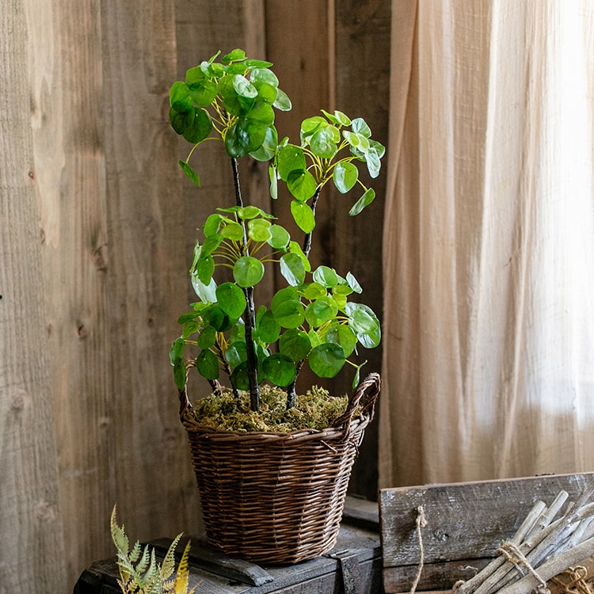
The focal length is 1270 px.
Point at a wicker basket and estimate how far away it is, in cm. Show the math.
Position in the image: (278, 482)
Edges: (205, 519), (371, 417)
Span in pixels = √((371 − 205)² + (519 − 417)²) = 195 px
Real span ≈ 29.2 cm
Distance from the camera = focal length × real span ÷ span in pixels = 1270 × 29.2 ÷ 195 = 190.2 cm
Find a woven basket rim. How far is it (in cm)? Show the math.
Position in the image: (306, 434)
Edges: (188, 431), (373, 410)
Span in pixels = √((373 − 188)² + (431 − 410)²) = 186 px
Real span ≈ 27.8 cm
Distance from the camera = focal length × real span ÷ span in pixels = 1270 × 27.8 ÷ 186 = 189.8 cm
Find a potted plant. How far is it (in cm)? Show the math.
Position in the image: (276, 334)
Edges: (260, 61), (280, 560)
Span in pixels = √((280 − 260)² + (560 − 61)²) = 499 px
Real span ≈ 74.2 cm
Distance from the camera = focal length × real span ÷ span in pixels = 1270 × 74.2 ÷ 499 = 188.8 cm
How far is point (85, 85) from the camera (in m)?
2.130
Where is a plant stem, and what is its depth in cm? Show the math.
Position in the image: (250, 308)
Edges: (234, 158), (255, 410)
Span in pixels = √((255 − 234)² + (410 − 158)²) = 253 px
Real span ≈ 38.2 cm
Distance from the camera = focal length × real span ÷ span in pixels = 1270 × 38.2 ÷ 253 = 191.8 cm
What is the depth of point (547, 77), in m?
2.050
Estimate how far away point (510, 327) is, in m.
2.133
